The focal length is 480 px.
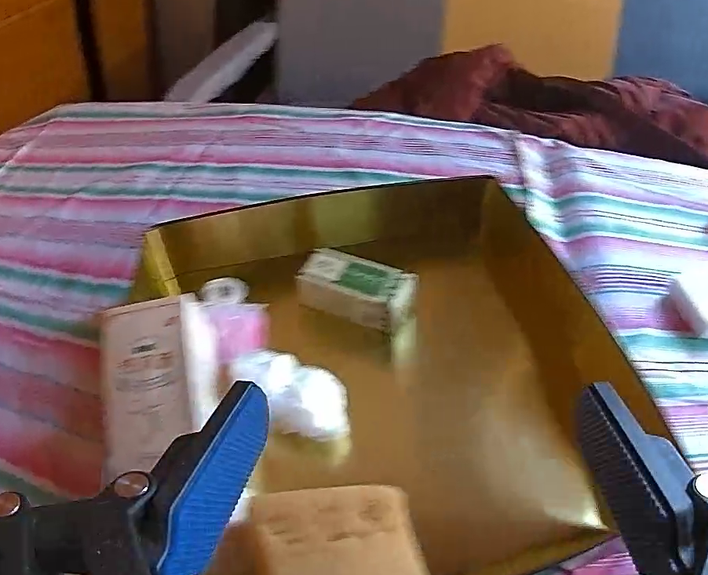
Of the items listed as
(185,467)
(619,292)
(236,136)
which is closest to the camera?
(185,467)

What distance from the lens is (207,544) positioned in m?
0.085

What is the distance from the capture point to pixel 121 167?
0.503 m

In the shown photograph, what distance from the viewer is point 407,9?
89.1 centimetres

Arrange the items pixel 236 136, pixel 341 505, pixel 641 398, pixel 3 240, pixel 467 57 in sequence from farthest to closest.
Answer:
pixel 467 57, pixel 236 136, pixel 3 240, pixel 641 398, pixel 341 505

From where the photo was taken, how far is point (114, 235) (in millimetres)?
414

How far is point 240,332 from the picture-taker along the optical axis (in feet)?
0.947

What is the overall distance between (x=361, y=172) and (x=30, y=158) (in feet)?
1.551

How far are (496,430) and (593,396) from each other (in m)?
0.177

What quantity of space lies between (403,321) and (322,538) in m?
0.174

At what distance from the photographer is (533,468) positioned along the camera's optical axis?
24.7 cm

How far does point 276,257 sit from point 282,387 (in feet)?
0.489

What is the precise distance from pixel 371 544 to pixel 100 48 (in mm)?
1242

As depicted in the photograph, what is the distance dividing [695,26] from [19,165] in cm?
130.5

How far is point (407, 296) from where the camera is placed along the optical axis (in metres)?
0.321

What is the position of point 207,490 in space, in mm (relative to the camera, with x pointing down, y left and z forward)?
(41, 31, 89)

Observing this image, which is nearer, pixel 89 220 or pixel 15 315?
pixel 15 315

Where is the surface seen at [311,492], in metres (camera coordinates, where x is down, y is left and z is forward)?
(0.087, 0.020, 0.192)

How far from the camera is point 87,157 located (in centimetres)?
53.1

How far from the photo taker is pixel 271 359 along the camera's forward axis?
0.873 feet

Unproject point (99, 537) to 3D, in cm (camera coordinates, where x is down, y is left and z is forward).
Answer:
(4.2, 4.4, 6.6)

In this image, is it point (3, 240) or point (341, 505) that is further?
point (3, 240)
